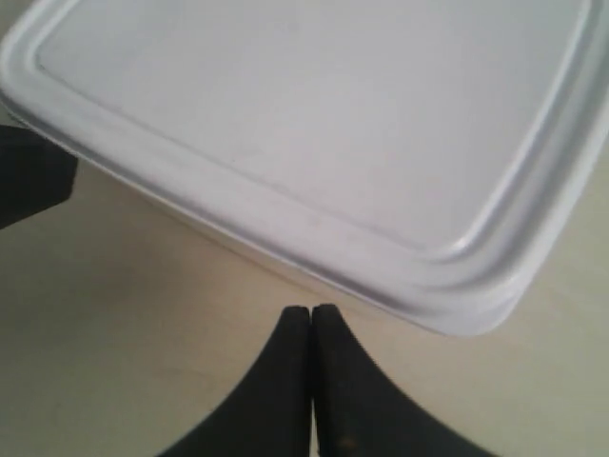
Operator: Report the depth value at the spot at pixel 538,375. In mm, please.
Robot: 155
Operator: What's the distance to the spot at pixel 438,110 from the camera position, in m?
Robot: 0.165
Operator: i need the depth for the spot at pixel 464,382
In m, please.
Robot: 0.157
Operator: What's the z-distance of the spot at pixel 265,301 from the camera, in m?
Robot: 0.170
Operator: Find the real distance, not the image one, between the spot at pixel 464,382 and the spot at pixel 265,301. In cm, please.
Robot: 7.3
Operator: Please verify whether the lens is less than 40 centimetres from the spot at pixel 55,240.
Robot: yes
